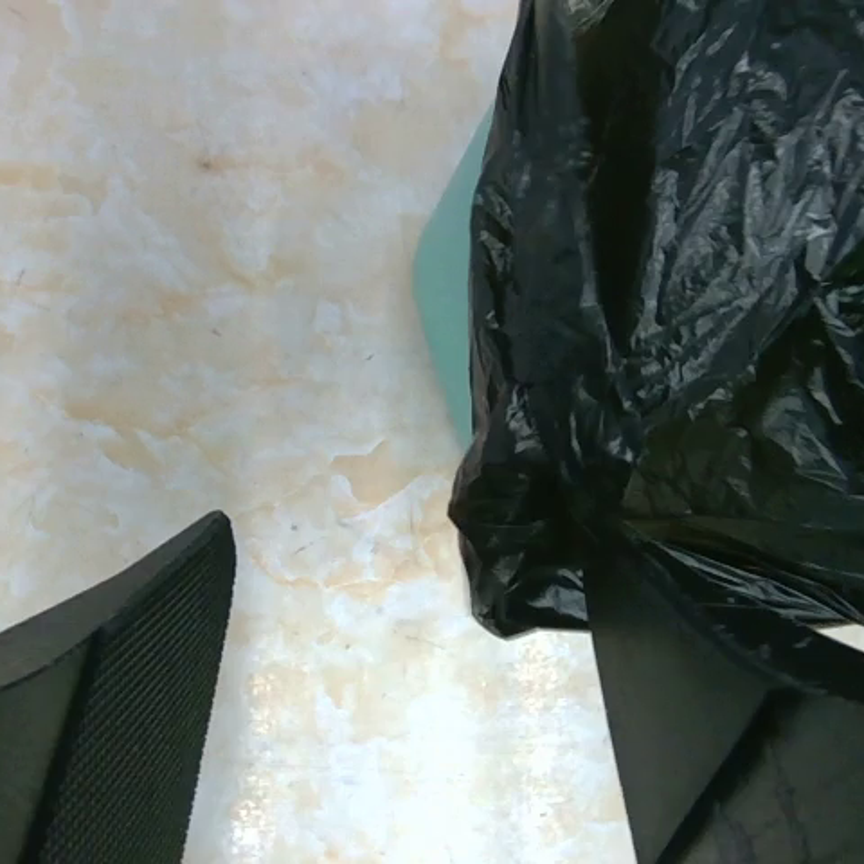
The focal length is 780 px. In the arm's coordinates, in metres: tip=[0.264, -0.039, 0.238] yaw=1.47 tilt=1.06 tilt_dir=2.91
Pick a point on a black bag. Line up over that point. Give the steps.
Black bag: at (818, 215)
Going straight down, the gripper lands at: (296, 554)
Gap right in the picture ≈ 0.049 m
Gap up in the picture ≈ 0.045 m
Picture right, in the arm's axes = (cos(yaw), sin(yaw)) = (cos(1.47), sin(1.47)) = (0.101, 0.995)
Picture up, in the arm's axes = (-sin(yaw), cos(yaw)) = (-0.995, 0.101)
Move = gap right × picture right + gap up × picture up = 0.049 × (0.101, 0.995) + 0.045 × (-0.995, 0.101) = (-0.040, 0.053) m
Goal = tip + move = (0.264, -0.039) + (-0.040, 0.053) = (0.224, 0.014) m
Distance to move = √((-0.040)² + 0.053²) = 0.066 m
Lined up to begin with (within 0.02 m)? 0.066 ≥ 0.02, so no
